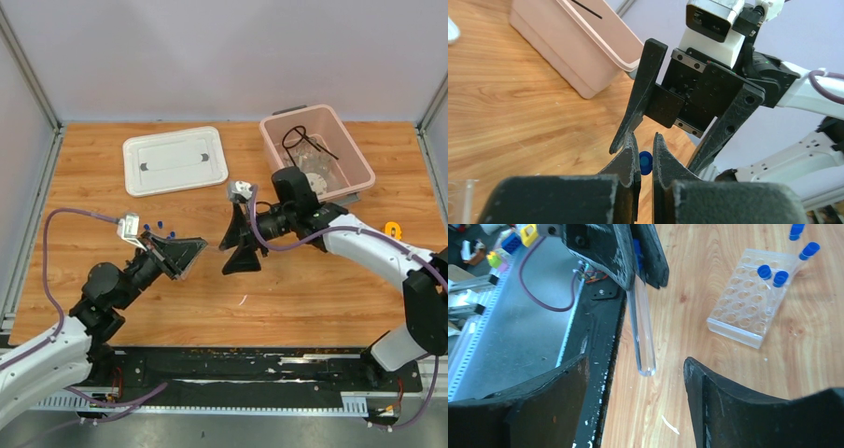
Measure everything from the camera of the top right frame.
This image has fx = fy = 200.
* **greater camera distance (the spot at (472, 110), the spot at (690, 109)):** The spot at (472, 110).
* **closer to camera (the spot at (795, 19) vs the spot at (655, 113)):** The spot at (655, 113).
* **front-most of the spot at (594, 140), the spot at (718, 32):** The spot at (718, 32).
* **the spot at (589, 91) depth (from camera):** 45.7 centimeters.
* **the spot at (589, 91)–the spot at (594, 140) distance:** 11.3 centimeters.
